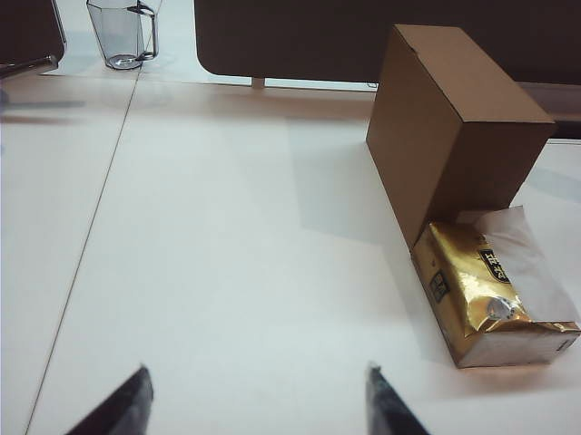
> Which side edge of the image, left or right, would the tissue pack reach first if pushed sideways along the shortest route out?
right
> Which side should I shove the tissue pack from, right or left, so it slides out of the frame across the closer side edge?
left
